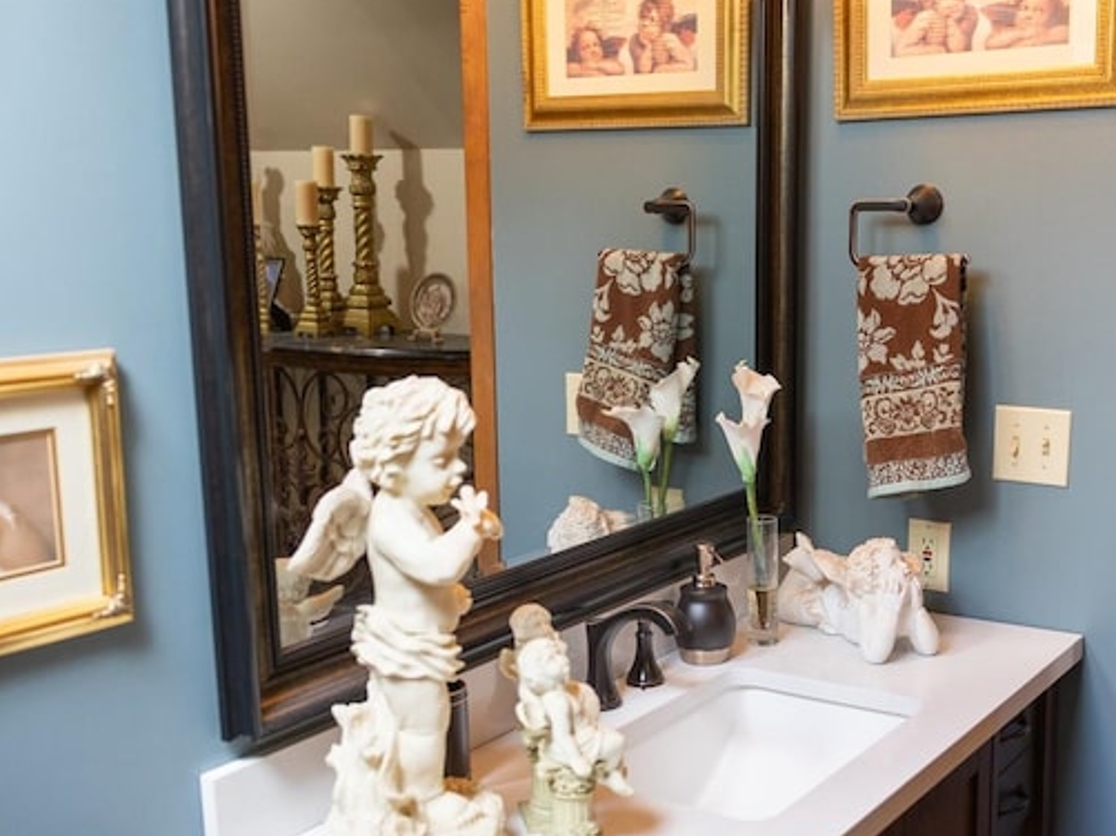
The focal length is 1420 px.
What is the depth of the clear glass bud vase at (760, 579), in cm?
212.5
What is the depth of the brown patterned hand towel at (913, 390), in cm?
207.8
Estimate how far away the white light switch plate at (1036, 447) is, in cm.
212.7
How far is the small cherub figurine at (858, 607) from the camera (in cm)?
206.7
